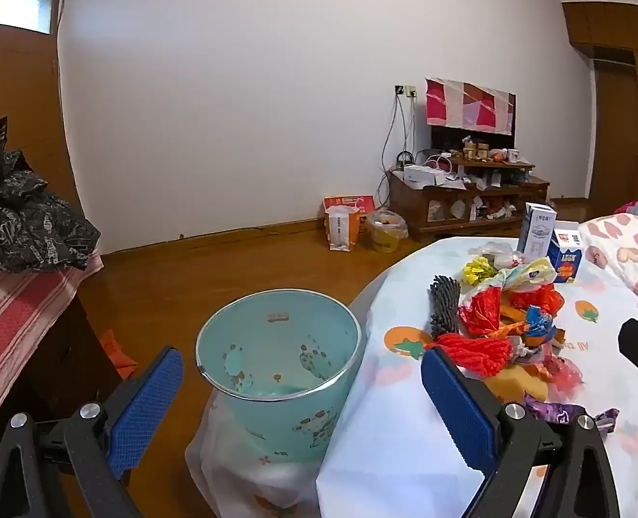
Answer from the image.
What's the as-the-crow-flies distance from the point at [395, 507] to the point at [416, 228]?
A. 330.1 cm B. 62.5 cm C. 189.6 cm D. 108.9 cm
C

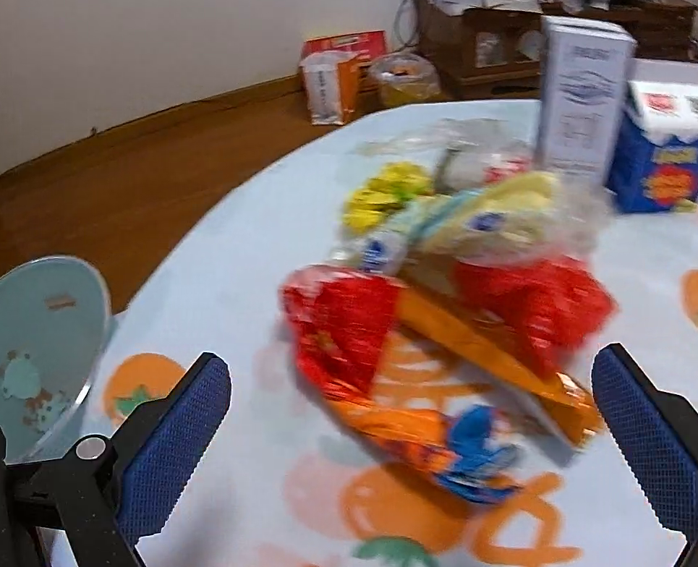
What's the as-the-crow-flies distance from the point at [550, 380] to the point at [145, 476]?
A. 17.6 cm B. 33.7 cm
A

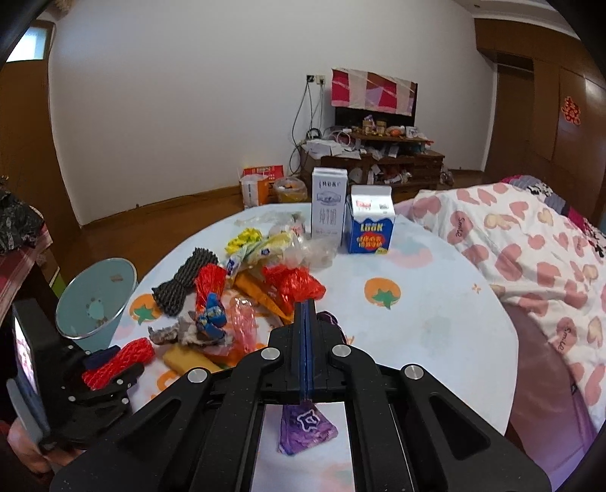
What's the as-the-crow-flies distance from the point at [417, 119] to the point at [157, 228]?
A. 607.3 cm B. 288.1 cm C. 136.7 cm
B

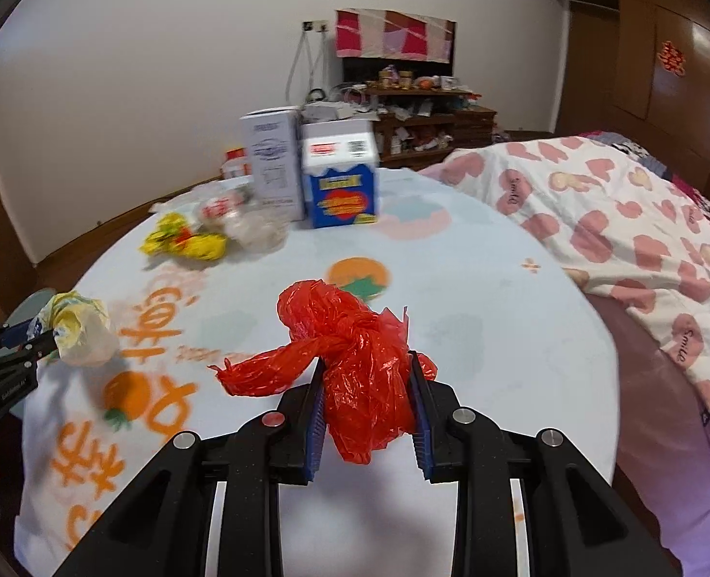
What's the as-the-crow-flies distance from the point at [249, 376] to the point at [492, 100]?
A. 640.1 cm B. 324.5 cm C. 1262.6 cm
B

